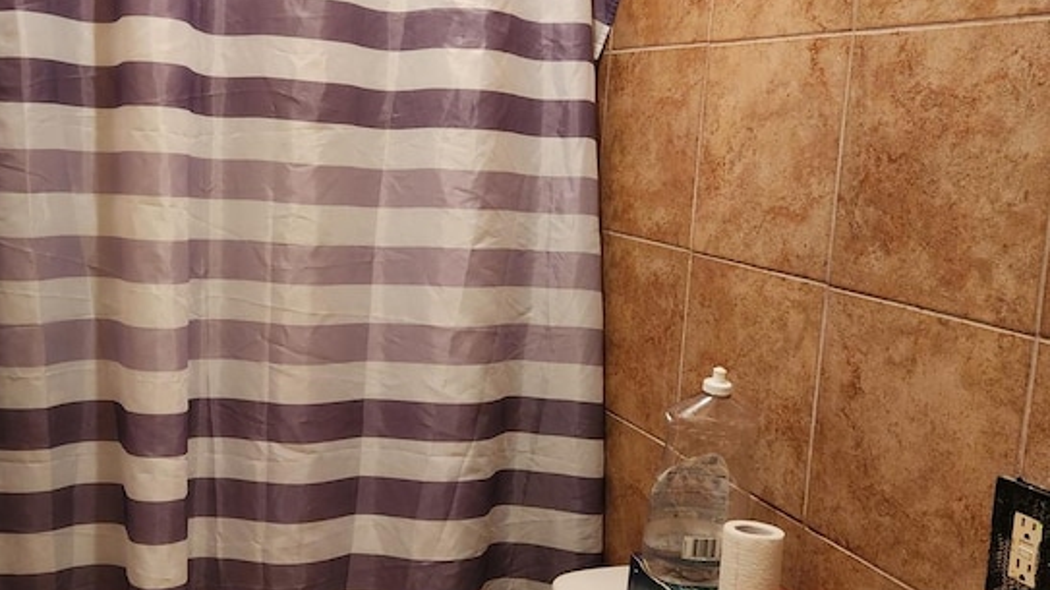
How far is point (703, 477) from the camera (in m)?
1.334
